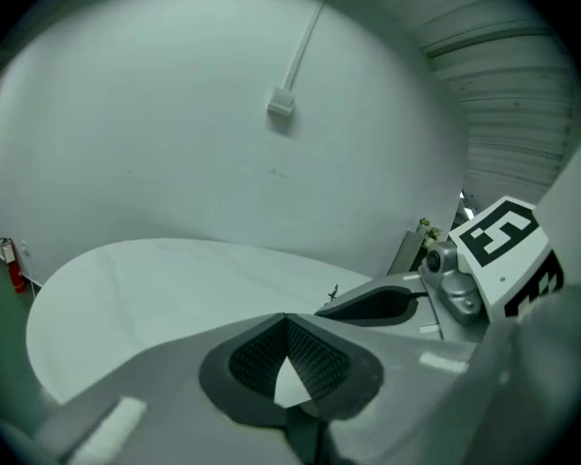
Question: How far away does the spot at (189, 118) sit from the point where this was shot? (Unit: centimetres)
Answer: 39.0 cm

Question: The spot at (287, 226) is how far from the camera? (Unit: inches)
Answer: 24.7 in

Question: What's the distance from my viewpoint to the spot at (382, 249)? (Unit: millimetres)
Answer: 869 mm

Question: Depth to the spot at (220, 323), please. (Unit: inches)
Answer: 9.1 in

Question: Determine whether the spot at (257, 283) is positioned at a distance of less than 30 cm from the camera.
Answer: no

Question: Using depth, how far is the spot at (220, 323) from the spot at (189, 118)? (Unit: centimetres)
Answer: 63.3 cm

